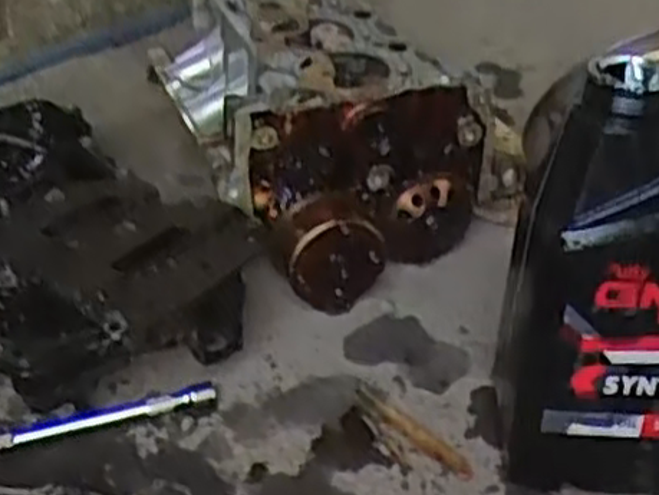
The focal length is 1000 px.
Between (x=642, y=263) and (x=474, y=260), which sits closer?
(x=642, y=263)

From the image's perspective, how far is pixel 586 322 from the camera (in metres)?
0.585

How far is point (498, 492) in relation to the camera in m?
0.673

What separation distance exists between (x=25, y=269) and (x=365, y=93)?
0.316m

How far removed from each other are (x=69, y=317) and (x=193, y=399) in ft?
0.339

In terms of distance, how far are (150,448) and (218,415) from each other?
0.056 meters

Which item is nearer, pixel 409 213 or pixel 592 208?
pixel 592 208

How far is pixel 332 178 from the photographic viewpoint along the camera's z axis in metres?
0.841

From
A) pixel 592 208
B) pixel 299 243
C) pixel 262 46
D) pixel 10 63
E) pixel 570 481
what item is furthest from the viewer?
pixel 10 63

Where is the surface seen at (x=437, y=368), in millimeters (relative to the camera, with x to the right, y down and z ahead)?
(86, 96, 794)

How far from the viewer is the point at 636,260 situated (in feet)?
1.849

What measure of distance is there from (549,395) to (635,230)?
125 millimetres

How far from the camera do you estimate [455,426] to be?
0.736m

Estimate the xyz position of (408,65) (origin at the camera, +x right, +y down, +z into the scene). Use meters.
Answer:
(0.069, -0.159, 0.878)

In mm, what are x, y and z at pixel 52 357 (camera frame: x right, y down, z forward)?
(-195, 78, 711)

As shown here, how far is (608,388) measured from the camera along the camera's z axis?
0.609 m

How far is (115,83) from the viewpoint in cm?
98.6

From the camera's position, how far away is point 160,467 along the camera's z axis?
683 mm

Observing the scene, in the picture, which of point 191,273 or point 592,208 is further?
point 191,273

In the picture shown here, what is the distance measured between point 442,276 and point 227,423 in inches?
11.06

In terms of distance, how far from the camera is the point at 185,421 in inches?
28.01

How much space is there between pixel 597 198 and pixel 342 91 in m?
0.347

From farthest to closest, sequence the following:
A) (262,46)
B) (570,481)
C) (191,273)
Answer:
(262,46), (191,273), (570,481)
